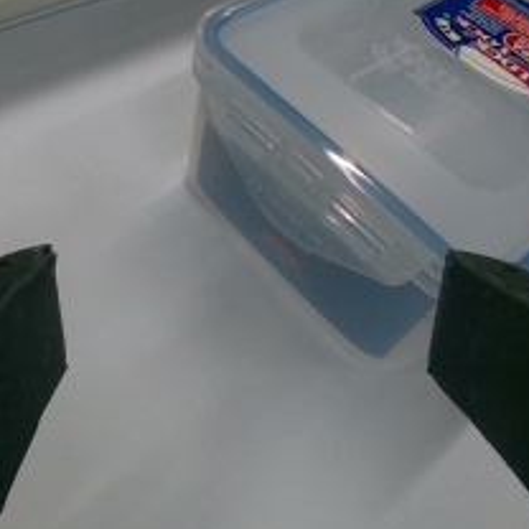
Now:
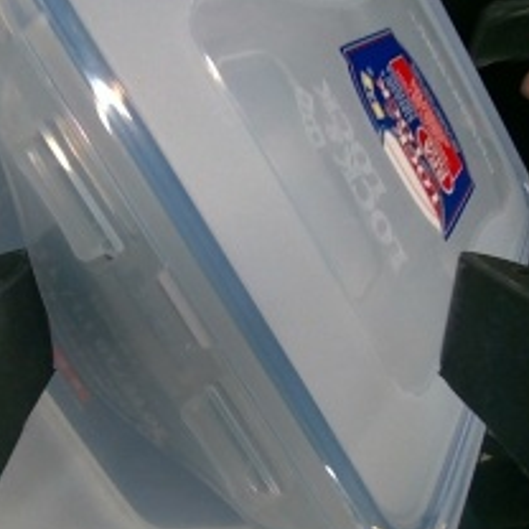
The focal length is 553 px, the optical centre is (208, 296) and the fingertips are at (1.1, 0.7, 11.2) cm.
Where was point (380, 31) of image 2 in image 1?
out of view
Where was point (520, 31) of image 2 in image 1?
out of view
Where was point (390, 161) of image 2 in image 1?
[466, 63]
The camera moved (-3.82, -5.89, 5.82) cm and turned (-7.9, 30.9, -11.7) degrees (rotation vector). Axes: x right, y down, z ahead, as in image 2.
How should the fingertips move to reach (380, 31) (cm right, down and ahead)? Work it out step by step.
In image 1: out of view, so can't triangulate
Depth ≈ 14.4 cm
Right of the camera = (x - centre x) × depth / focal length = (380 - 208) × 14.4 / 553 = 4.5 cm
Down from the camera = (y - centre y) × depth / focal length = (31 - 296) × 14.4 / 553 = -6.9 cm
From the fingertips = (right, down, depth) - fingertips = (4.5, -6.9, 14.4) - (1.1, 0.7, 11.2) = (3.4, -7.6, 3.2) cm
If I closed now, would that point be between the fingertips? no
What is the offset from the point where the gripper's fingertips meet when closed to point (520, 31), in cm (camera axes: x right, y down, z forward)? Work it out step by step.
In image 1: out of view, so can't triangulate
Depth ≈ 23.3 cm
Right of the camera ≈ 13.3 cm
Down from the camera ≈ -11.3 cm
From the fingertips = (right, down, depth) - fingertips = (13.3, -11.3, 23.3) - (1.1, 0.7, 11.2) = (12.2, -12.0, 12.1) cm
If I closed now, would that point be between the fingertips? no
